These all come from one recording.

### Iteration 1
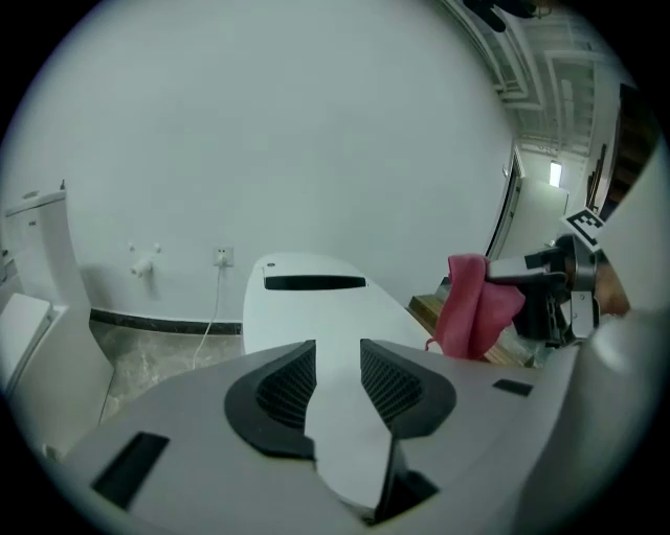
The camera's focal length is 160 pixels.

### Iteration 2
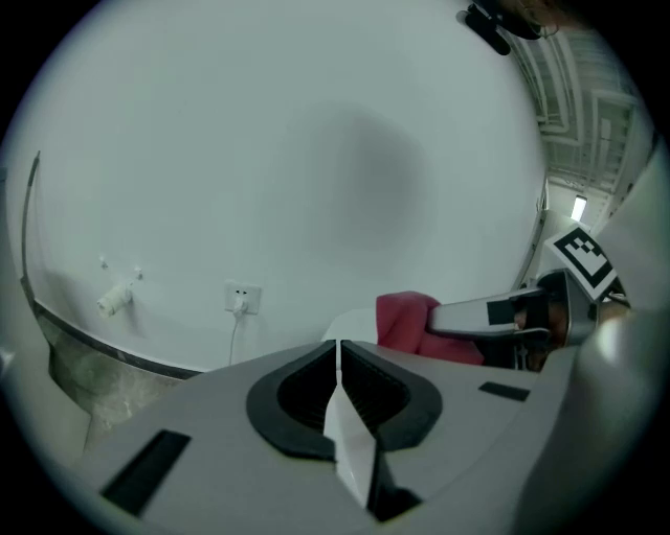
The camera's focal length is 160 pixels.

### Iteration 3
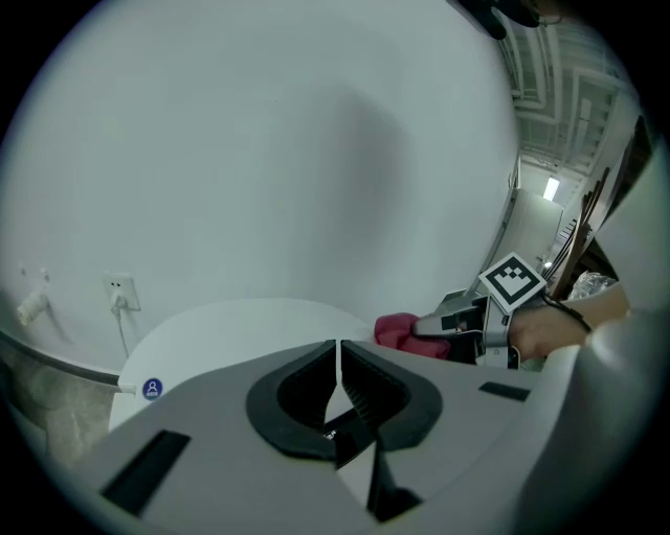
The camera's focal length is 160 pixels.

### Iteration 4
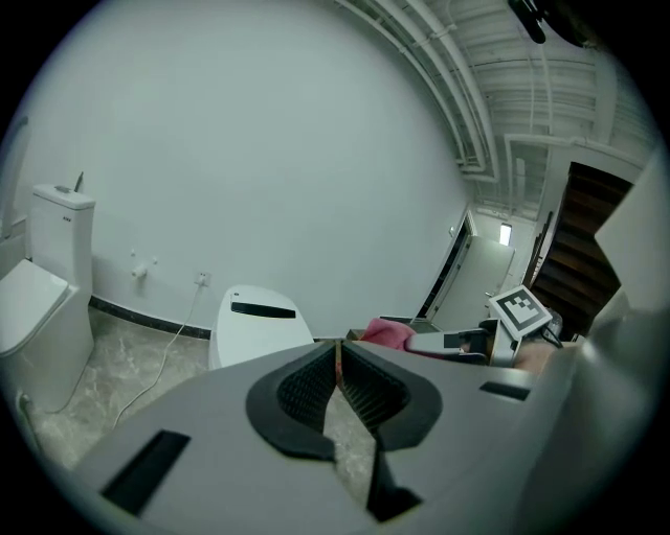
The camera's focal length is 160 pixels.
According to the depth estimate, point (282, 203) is 0.791 metres from the camera.
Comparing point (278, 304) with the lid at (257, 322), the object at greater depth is point (278, 304).
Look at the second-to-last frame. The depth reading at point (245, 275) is 0.294 metres.
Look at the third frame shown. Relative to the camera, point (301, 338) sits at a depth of 0.191 metres.
